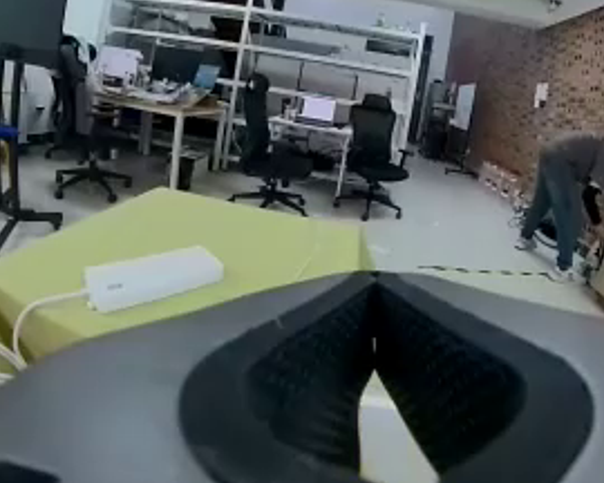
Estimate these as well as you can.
Query: I'd like the distance from the camera to the strip @ 155,278.
Result: Maybe 0.55 m.
Query: What is the depth value of the spot at pixel 363,141?
Result: Depth: 3.18 m.
Query: Estimate depth: the spot at pixel 582,95.
Result: I'd say 2.43 m.
Query: What distance separates the spot at pixel 448,68 from the camera?
Result: Its depth is about 5.08 m.
Query: Compare the spot at pixel 493,273 with the spot at pixel 385,99: which one is closer to the camera?
Result: The spot at pixel 493,273 is nearer.
